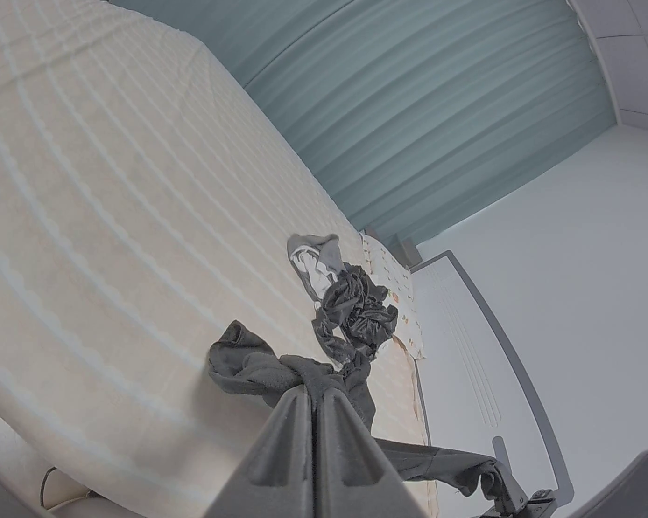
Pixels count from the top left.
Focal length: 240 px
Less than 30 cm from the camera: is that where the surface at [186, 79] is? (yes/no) no
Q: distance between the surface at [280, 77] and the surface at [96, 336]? 173.1 cm
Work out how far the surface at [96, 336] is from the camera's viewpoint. 19.0 cm
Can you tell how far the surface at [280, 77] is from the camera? 135.8 cm
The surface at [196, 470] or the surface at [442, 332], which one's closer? the surface at [196, 470]
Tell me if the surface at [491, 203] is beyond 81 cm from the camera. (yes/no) yes
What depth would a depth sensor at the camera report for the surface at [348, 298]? 63.0 cm
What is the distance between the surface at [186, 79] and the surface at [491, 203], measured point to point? 202.9 cm
